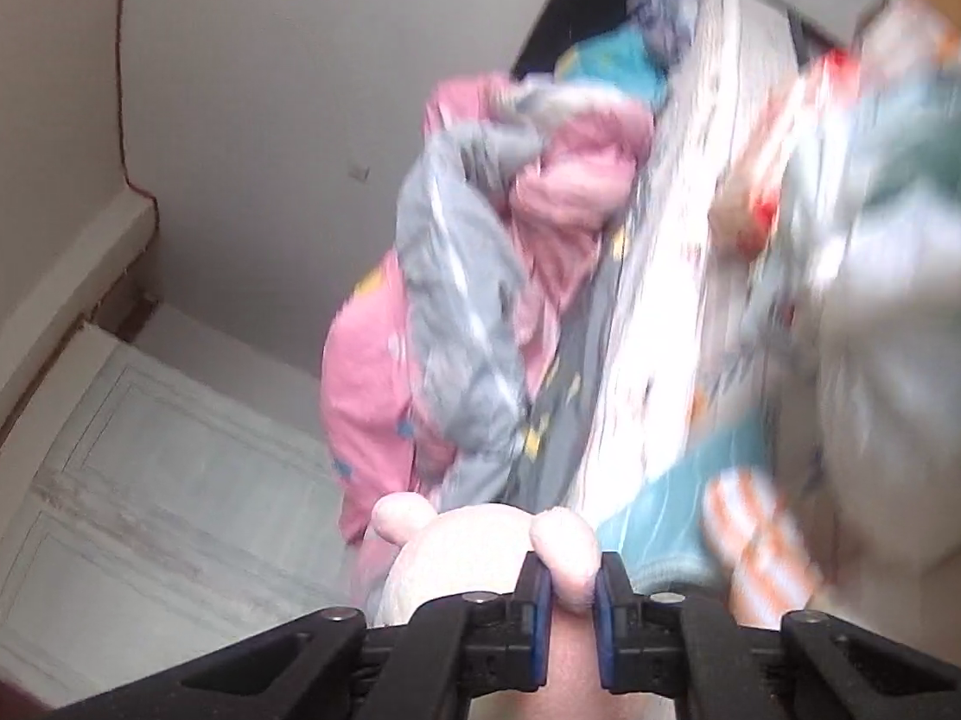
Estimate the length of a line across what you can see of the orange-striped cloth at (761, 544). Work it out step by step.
Real size: about 4.3 cm
Edges: (723, 563), (797, 527)
Size in the image = sqrt((797 - 723)^2 + (563 - 527)^2) = 82 px
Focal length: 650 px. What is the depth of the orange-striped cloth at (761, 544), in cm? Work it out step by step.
Distance = focal length * real size / size in the image = 650 * 4.3 / 82 = 34.1 cm
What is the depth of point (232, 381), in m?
3.652
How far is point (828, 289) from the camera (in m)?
0.236
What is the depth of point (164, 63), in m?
2.171
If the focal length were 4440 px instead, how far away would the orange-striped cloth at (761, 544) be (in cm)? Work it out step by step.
Distance = focal length * real size / size in the image = 4440 * 4.3 / 82 = 232.8 cm
